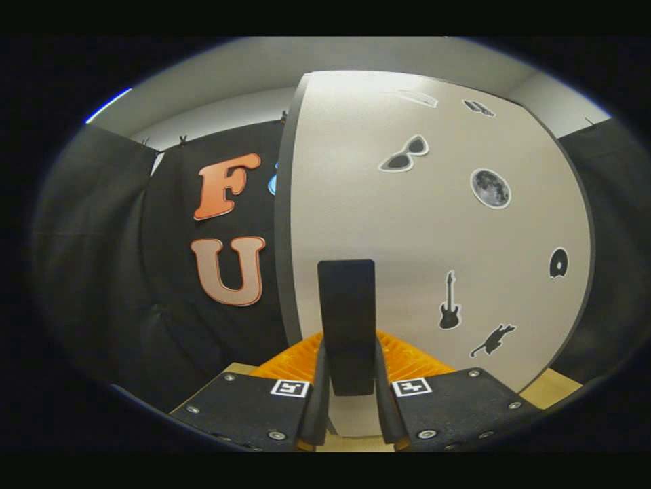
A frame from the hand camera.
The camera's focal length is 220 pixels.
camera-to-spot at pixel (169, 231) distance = 91 cm
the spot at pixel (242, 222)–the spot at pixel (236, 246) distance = 12 cm
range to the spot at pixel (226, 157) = 93 cm
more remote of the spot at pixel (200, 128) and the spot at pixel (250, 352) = The spot at pixel (200, 128)
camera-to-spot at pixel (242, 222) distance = 90 cm
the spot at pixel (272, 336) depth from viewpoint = 87 cm
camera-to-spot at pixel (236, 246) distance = 89 cm
